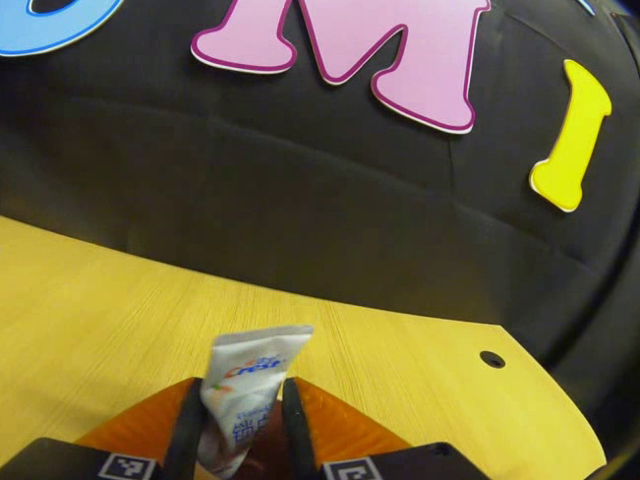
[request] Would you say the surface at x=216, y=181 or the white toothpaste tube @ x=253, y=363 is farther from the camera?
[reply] surface at x=216, y=181
